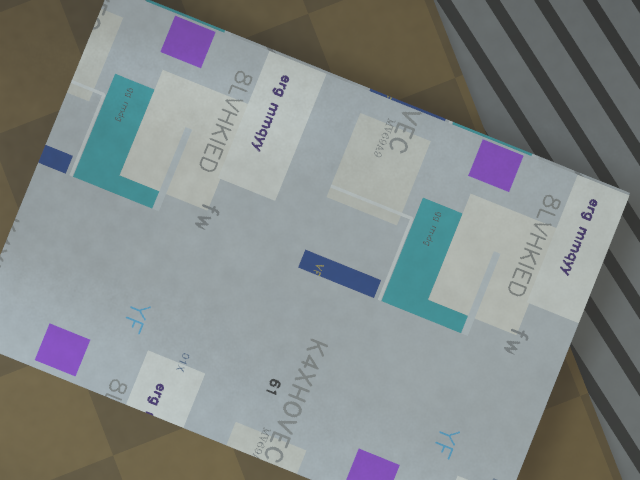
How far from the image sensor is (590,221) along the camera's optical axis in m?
0.45

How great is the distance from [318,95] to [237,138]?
0.03 m

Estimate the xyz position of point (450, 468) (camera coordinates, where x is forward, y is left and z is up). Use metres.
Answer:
(0.443, -0.043, -0.075)

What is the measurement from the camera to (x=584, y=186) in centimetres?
44.5

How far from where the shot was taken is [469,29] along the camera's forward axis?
1.559 ft

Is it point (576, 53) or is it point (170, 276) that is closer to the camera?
point (170, 276)

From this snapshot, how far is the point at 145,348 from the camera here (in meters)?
0.44

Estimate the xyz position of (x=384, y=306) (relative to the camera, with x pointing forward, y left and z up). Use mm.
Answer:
(444, -21, -22)

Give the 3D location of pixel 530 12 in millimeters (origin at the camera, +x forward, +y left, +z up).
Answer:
(475, -74, 80)

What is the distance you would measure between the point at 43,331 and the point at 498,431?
0.15 meters

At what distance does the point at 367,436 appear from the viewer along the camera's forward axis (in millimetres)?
443

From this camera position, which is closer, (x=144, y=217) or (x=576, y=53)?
(x=144, y=217)

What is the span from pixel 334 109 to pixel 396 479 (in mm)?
123

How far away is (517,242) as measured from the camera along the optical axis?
445 millimetres

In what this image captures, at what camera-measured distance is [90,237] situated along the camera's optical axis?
445 mm

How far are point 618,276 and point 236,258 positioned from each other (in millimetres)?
135

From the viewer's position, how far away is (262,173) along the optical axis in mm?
446

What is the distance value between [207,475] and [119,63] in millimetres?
144

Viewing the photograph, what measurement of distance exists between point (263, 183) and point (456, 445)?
10.7cm

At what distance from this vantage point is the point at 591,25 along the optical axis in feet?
1.56
